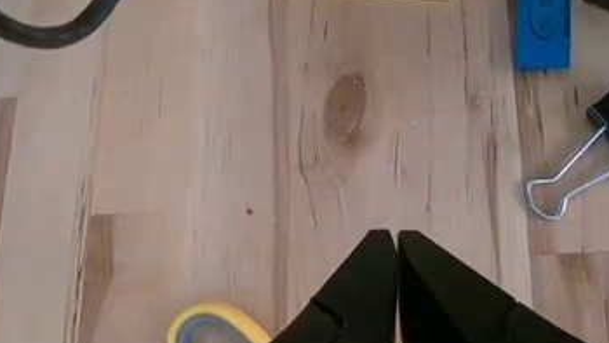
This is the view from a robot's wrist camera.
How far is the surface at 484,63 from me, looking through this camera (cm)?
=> 21cm.
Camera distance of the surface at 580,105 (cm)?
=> 20cm.
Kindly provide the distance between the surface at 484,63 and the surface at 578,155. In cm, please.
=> 5cm.
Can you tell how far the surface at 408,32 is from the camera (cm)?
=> 22cm.
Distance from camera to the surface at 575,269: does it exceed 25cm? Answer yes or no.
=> No.
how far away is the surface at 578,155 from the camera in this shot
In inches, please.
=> 8in.
